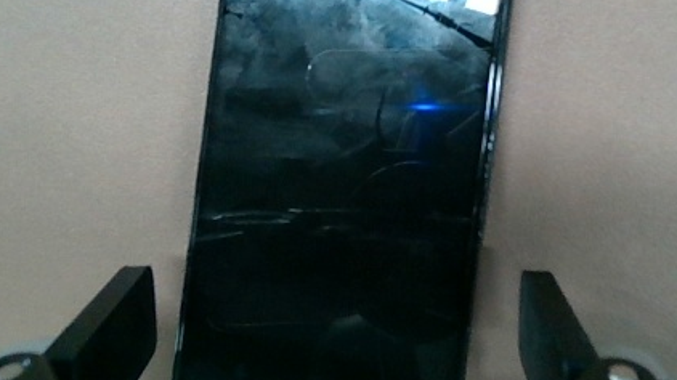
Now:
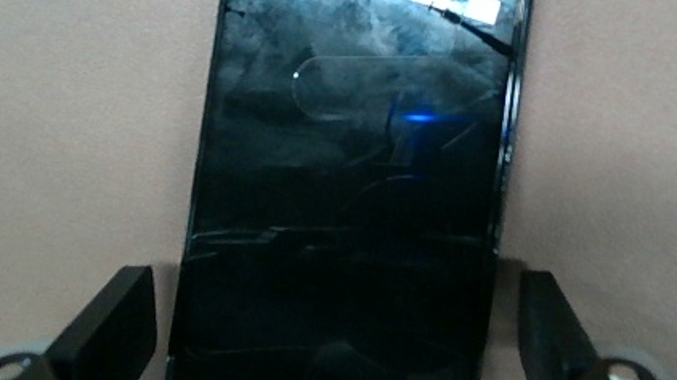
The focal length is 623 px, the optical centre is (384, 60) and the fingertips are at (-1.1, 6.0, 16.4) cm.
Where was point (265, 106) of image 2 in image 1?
[264, 102]
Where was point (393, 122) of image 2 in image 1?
[383, 115]
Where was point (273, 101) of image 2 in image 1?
[271, 97]
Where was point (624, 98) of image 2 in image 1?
[601, 89]
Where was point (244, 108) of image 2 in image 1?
[244, 104]
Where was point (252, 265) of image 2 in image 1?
[254, 251]
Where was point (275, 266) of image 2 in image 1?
[275, 252]
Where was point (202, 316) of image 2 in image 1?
[210, 298]
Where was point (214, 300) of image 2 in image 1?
[218, 285]
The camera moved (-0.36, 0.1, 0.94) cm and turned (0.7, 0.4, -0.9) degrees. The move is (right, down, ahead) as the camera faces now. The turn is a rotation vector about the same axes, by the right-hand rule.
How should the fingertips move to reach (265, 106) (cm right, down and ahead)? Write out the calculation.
Same point in image 1: (264, 102)
Lens distortion: small
Without the rotation = (264, 102) rotated by (-0.7, -0.4, 0.9) degrees = (259, 108)
Shift in x = 259 - 265 = -6 px, too small to triangulate
Depth ≈ 14.7 cm
Right of the camera = (x - centre x) · depth / focal length = (265 - 384) · 14.7 / 623 = -2.8 cm
Down from the camera = (y - centre y) · depth / focal length = (106 - 60) · 14.7 / 623 = 1.1 cm
Offset = (right, down, depth) - fingertips = (-2.8, 1.1, 14.7) - (-1.1, 6.0, 16.4) = (-1.7, -4.9, -1.7) cm
Is that point where the fingertips would close? no
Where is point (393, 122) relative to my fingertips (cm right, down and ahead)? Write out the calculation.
Same point in image 1: (383, 115)
Lens distortion: small
Without the rotation = (383, 115) rotated by (-0.7, -0.4, 0.9) degrees = (378, 123)
Shift in x = 378 - 393 = -15 px
Pixels from centre = 378 - 384 = -6 px
Depth = (focal length · move right - pixels from centre · move ahead) / shift = (623 · (-0.36) - (-6) · 0.94) / (-15) = (-224.28 - (-5.64)) / (-15) = -218.64 / (-15) = 14.6 cm
Right of the camera = (x - centre x) · depth / focal length = (393 - 384) · 14.6 / 623 = 0.2 cm
Down from the camera = (y - centre y) · depth / focal length = (122 - 60) · 14.6 / 623 = 1.5 cm
Offset = (right, down, depth) - fingertips = (0.2, 1.5, 14.6) - (-1.1, 6.0, 16.4) = (1.3, -4.5, -1.8) cm
Is that point where the fingertips would close? no
